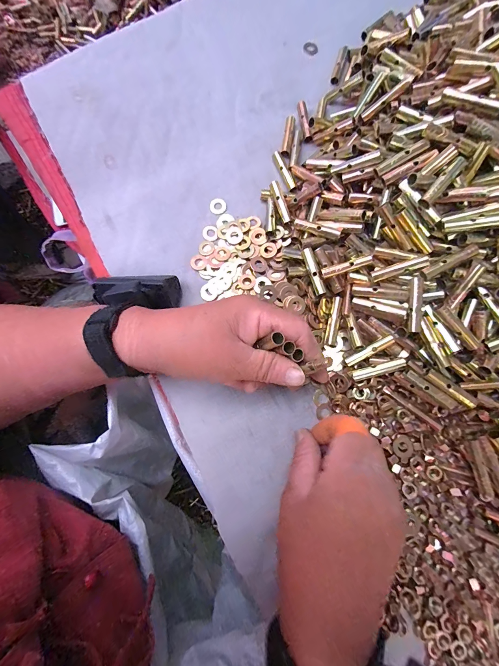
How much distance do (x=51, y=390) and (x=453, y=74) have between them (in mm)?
417

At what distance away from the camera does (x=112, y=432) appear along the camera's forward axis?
0.286 metres

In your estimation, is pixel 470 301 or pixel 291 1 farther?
pixel 291 1

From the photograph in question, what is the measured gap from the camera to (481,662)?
21.8 centimetres

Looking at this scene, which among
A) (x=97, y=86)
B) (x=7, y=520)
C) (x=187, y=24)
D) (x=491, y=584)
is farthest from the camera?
(x=187, y=24)

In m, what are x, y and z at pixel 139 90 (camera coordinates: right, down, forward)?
(-0.114, -0.251, 0.306)

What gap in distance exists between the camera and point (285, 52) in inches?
13.44

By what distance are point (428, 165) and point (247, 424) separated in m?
0.259

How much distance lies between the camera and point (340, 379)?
0.849ft

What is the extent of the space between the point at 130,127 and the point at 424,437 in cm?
40.9

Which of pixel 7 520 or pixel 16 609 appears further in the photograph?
pixel 7 520

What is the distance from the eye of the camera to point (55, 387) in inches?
9.50

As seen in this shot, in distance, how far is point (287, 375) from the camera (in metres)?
0.212

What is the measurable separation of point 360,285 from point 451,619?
0.870 feet

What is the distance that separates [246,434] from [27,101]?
15.77 inches

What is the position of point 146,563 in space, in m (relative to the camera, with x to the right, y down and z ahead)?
(-0.098, 0.218, 0.280)

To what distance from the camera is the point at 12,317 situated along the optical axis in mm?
253

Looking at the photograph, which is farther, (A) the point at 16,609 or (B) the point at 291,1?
(B) the point at 291,1

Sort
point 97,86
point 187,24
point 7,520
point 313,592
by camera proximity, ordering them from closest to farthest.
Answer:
point 313,592
point 7,520
point 97,86
point 187,24

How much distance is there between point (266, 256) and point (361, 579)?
0.246 metres

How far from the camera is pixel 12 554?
0.201m

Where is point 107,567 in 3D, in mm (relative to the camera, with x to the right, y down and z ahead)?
(-121, 200, 252)

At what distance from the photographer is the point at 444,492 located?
0.814ft
